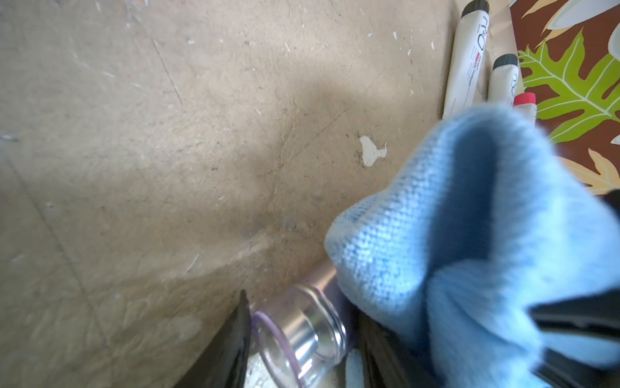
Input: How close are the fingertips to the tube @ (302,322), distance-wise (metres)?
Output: 0.010 metres
